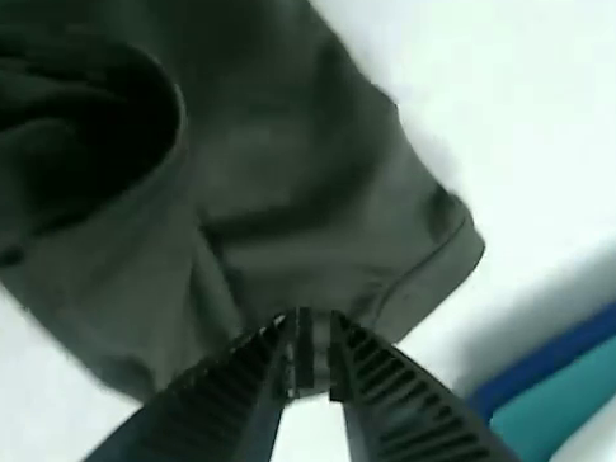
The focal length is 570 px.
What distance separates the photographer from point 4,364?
0.652ft

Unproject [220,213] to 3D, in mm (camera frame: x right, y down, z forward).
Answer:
(-28, -6, 187)

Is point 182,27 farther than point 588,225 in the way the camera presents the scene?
No

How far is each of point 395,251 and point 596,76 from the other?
3.74 inches

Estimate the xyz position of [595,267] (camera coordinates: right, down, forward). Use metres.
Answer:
(0.113, 0.014, 0.219)

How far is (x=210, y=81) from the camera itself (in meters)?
0.179

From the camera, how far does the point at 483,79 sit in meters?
0.194

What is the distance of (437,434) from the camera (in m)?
0.089

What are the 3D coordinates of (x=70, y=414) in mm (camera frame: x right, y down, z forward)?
(-83, 65, 206)

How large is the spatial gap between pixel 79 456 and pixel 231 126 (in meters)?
0.132

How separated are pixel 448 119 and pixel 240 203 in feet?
0.252

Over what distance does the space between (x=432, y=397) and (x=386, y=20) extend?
0.130 m

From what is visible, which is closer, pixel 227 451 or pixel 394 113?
pixel 227 451

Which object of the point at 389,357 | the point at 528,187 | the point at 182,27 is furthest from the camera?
the point at 528,187

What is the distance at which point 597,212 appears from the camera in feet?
0.699

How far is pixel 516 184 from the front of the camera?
206 mm

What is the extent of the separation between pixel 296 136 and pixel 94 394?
115 mm

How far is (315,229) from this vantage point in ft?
0.619

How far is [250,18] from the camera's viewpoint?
0.574 feet

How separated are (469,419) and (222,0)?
138mm

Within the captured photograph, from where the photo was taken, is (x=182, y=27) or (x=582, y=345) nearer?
(x=182, y=27)

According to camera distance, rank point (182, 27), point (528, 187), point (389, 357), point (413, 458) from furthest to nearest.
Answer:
1. point (528, 187)
2. point (182, 27)
3. point (389, 357)
4. point (413, 458)

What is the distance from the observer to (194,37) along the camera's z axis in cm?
17.6
